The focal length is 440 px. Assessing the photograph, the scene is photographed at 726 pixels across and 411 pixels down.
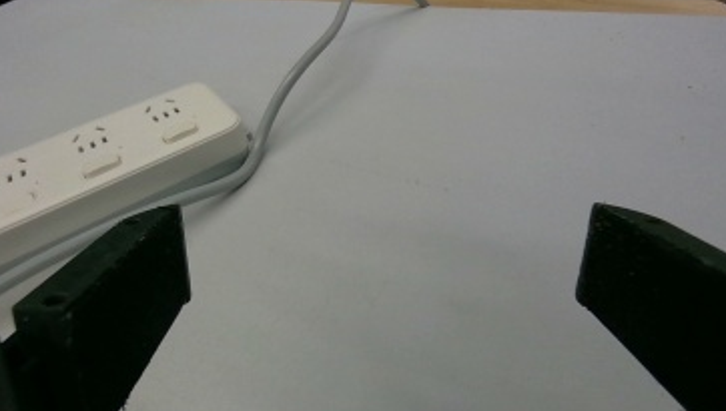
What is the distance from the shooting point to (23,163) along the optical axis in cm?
21.8

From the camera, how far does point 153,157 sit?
213mm

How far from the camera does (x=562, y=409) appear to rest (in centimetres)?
14.2

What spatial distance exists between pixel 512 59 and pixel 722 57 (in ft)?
0.42

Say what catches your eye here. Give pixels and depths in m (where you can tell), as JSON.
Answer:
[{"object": "cord", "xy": [319, 51]}, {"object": "strip", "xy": [69, 179], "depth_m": 0.206}]

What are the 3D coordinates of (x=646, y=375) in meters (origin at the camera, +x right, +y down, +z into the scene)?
(0.092, 0.056, 0.148)

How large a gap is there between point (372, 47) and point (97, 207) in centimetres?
23.3

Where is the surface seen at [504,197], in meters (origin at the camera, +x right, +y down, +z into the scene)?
(0.067, -0.004, 0.211)

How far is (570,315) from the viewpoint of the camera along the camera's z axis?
0.540 feet

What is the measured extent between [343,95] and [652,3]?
308 millimetres

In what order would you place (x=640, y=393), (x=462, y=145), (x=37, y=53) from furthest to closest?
(x=37, y=53) → (x=462, y=145) → (x=640, y=393)

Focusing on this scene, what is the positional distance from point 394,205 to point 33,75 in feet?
1.20

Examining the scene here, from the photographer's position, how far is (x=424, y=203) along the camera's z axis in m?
0.21

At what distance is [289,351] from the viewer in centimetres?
16.3

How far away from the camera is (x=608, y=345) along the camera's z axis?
15.6 centimetres

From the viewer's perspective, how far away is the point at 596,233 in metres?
0.09

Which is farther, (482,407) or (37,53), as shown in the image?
(37,53)

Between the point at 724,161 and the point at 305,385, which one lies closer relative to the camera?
the point at 305,385
